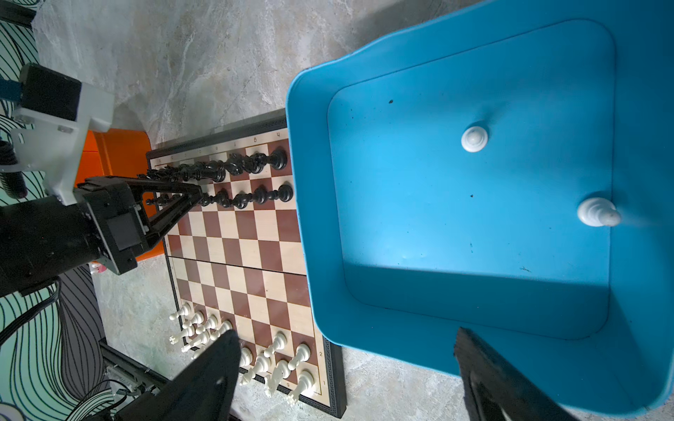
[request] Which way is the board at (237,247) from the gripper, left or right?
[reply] Going by the photo, left.
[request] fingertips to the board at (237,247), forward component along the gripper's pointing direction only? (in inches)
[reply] Close to 6.6 inches.
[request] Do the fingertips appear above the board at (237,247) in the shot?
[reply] No.
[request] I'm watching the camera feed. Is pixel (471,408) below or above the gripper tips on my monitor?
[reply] Pixel (471,408) appears below the gripper tips in the shot.
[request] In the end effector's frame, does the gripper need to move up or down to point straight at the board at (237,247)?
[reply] Shift down.
